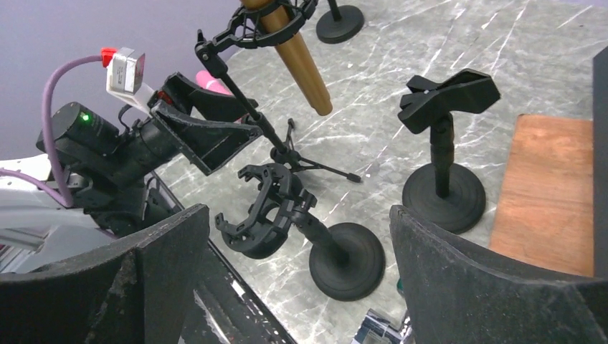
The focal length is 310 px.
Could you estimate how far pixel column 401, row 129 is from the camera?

The range from the camera to pixel column 401, row 129 is 52.1 centimeters.

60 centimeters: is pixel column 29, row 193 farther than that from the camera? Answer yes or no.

no

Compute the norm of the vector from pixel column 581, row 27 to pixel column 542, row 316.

The straight-line distance between pixel column 581, row 27 and pixel column 542, row 316 is 64.4 centimeters.

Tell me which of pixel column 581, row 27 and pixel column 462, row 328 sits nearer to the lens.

Of pixel column 462, row 328 and pixel column 581, row 27, the one nearer the lens is pixel column 462, row 328.

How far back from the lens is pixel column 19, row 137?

The depth at pixel column 19, row 137 is 61.2 centimeters.

